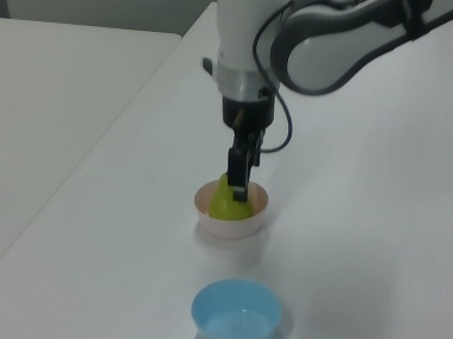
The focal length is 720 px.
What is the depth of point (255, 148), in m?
1.041
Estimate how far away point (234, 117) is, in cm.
100.8
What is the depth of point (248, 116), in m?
0.999
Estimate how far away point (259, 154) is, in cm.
113.1
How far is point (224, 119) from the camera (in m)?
1.028
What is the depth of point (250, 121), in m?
1.003
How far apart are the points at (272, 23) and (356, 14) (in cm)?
13.0
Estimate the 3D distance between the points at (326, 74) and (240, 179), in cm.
24.1
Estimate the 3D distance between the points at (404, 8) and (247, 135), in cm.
29.4
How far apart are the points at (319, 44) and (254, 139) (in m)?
0.245
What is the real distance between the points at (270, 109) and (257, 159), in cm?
14.4
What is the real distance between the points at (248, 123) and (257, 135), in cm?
6.9
